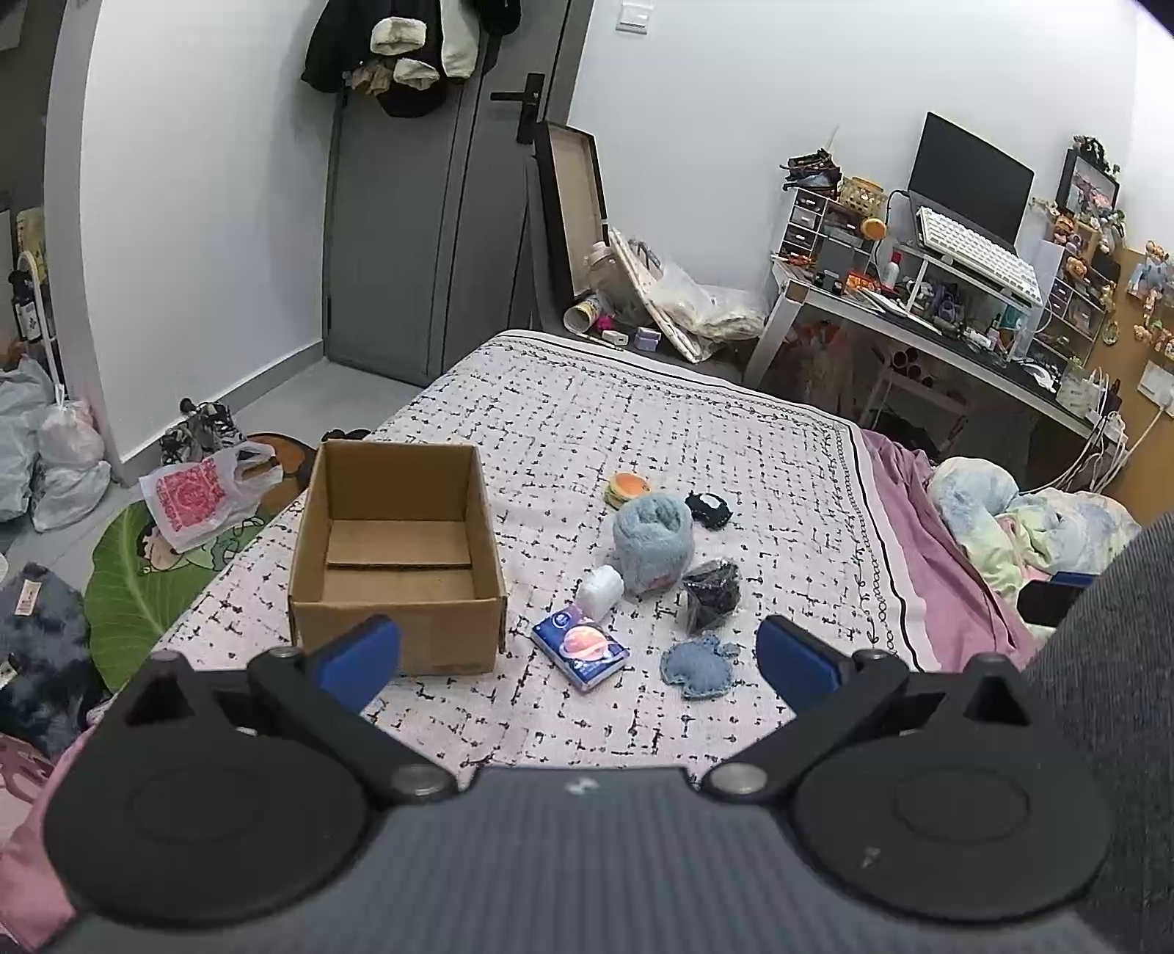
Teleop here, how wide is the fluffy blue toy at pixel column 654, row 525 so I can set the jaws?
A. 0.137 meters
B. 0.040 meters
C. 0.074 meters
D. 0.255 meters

C

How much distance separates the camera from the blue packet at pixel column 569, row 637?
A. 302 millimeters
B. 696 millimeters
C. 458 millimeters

C

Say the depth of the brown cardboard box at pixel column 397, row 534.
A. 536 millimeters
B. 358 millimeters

A

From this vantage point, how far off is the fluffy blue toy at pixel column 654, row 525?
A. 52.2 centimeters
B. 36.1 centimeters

A

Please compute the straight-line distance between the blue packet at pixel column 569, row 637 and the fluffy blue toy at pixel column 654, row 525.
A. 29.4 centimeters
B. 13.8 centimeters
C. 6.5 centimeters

B

